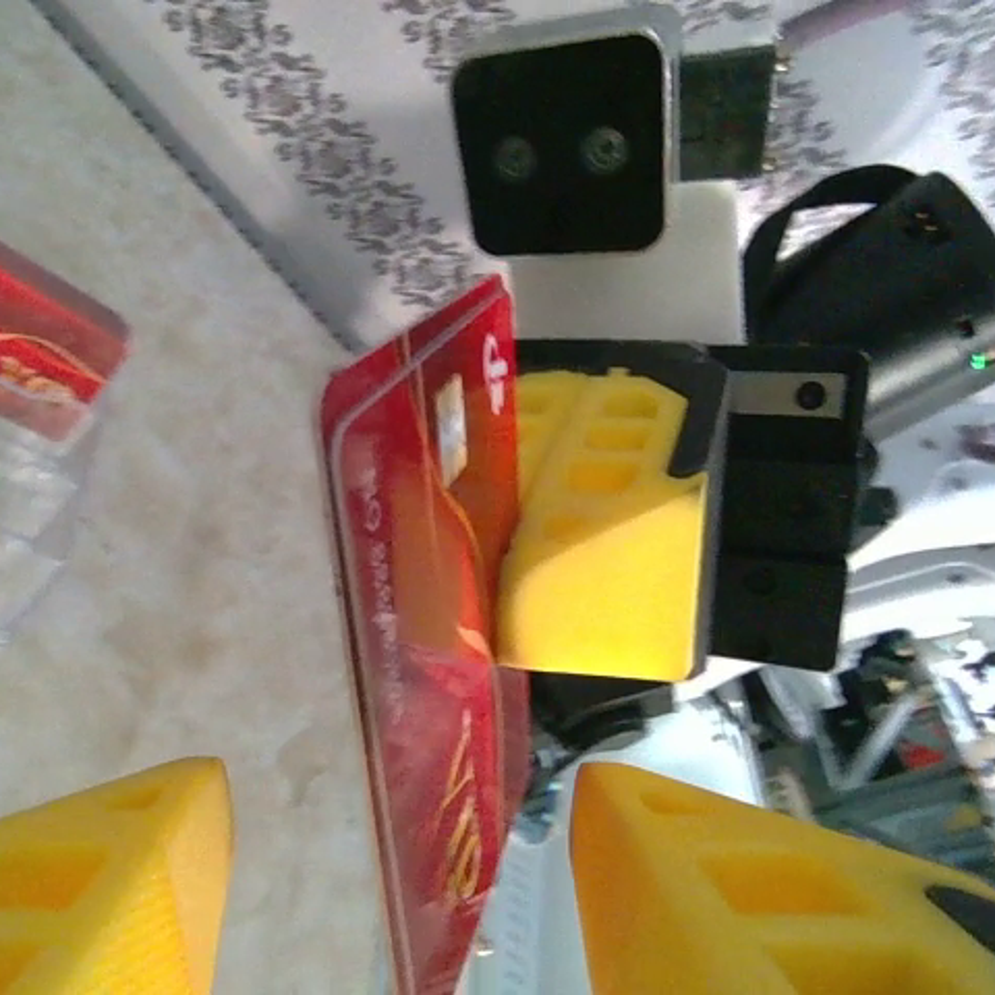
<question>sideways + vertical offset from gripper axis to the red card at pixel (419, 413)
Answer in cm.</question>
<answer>right: 0.2 centimeters / up: 4.4 centimeters</answer>
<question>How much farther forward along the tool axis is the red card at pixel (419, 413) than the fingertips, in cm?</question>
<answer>~1.0 centimeters</answer>
